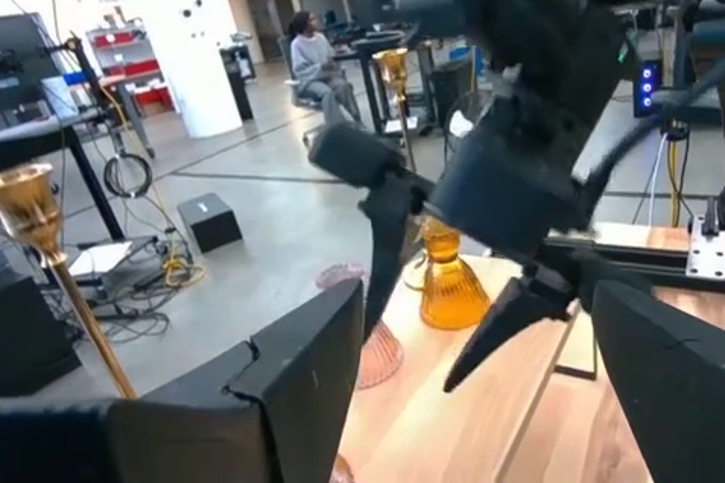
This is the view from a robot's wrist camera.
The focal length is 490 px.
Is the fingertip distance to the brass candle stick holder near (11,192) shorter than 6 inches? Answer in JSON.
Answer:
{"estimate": false}
